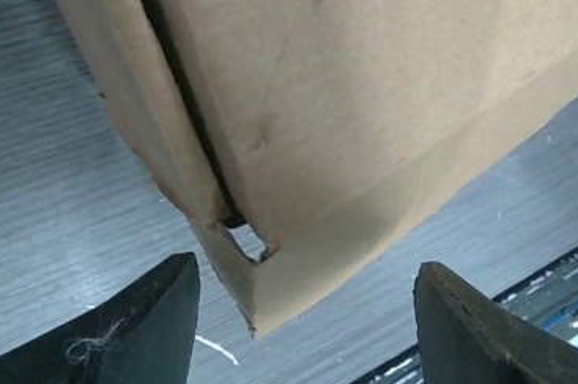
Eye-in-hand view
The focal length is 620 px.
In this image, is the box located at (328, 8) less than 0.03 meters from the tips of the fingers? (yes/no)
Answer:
no
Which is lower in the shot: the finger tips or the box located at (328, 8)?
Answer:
the finger tips
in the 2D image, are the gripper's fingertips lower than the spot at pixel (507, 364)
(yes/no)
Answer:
no
